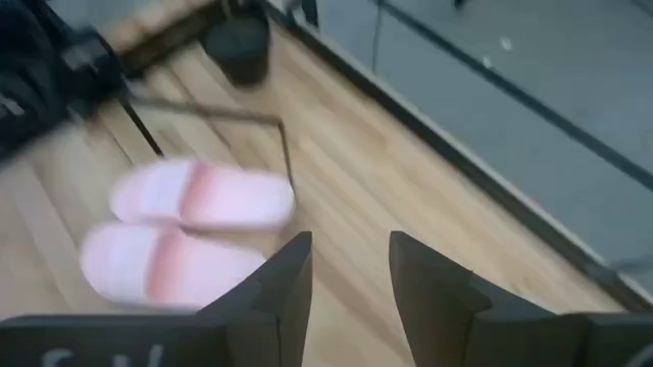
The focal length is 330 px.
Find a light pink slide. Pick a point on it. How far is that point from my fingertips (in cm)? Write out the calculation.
Where the fingertips would meet: pixel (356, 242), depth ≈ 10.9 cm
Light pink slide: pixel (187, 193), depth ≈ 42.8 cm
Forward = object depth − fingertip depth = 42.8 − 10.9 = 31.9 cm
Right of the fingertips ≈ -18.7 cm
Down from the fingertips ≈ -0.9 cm
Distance = √(forward² + right² + down²) = √(31.9² + (-18.7)² + (-0.9)²) = 37.0 cm
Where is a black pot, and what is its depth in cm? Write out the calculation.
Pixel: (237, 41)
Edge pixels: (227, 20), (265, 75)
Size in the image = √((265 − 227)² + (75 − 20)²) = 67 px
Real size ≈ 11.0 cm
Depth = focal length × real size ÷ size in the image = 330 × 11.0 ÷ 67 = 54.2 cm
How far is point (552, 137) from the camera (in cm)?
150.8
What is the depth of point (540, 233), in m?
0.475
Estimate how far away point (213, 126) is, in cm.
58.8
